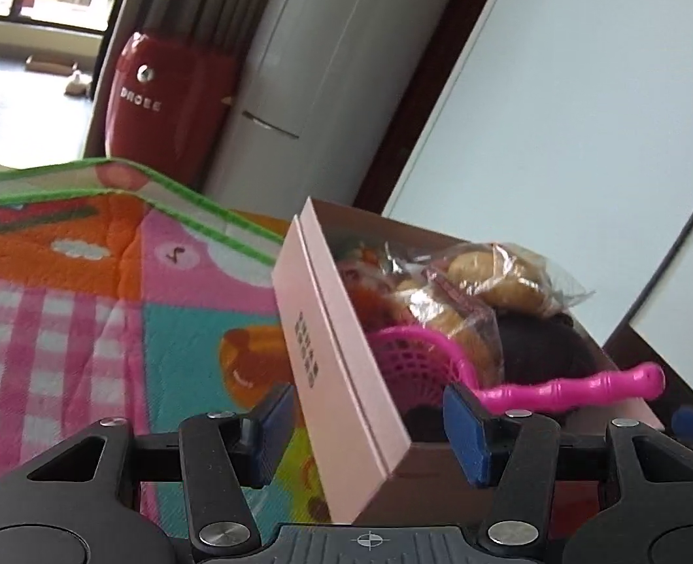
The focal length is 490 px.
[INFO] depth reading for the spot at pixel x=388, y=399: 0.183 m.
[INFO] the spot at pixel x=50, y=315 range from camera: 0.228 m.
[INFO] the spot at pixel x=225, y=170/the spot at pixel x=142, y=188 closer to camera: The spot at pixel x=142, y=188.
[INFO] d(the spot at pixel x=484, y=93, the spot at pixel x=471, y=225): 0.197 m.
